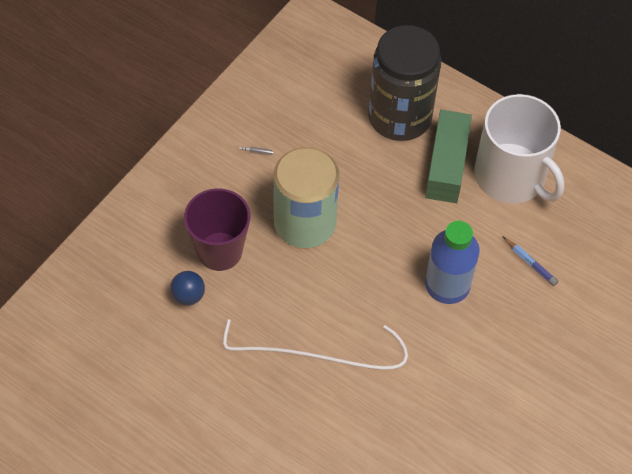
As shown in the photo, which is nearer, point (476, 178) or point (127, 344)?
point (127, 344)

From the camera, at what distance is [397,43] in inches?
62.29

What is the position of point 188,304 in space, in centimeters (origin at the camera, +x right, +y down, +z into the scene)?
(-14.5, 7.7, 153.6)

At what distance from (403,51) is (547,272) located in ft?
1.007

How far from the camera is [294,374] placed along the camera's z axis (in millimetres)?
1514

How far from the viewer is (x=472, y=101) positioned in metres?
1.712

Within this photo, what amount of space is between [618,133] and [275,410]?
77.5cm

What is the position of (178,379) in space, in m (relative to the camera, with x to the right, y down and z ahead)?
(-0.152, 0.159, 1.508)

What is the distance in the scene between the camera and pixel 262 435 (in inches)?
58.11

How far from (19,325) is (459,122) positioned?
22.58 inches

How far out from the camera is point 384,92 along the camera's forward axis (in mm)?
1603

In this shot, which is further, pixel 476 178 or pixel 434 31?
pixel 434 31

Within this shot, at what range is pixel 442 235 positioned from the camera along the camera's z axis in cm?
150.1

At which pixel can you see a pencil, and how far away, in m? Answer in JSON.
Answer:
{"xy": [532, 262], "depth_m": 1.584}

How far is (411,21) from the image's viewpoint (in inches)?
82.39

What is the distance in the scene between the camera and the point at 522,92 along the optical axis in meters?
2.053

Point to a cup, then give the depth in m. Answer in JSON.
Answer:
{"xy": [218, 225], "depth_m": 1.590}

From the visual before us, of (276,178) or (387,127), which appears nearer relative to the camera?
(276,178)

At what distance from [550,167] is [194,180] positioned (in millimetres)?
425
